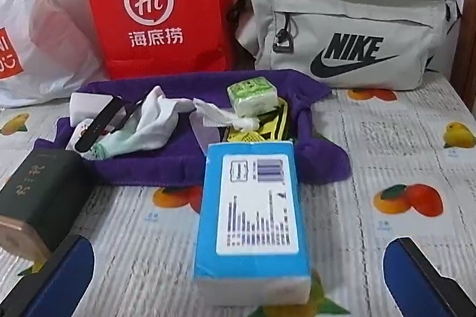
How broad is the blue box at (252, 258)? Tell me briefly.
Maybe 8.5 centimeters.

Tell me which of the purple towel at (321, 161) and the blue box at (252, 258) sits nearer to the lens. Tell me briefly.
Should be the blue box.

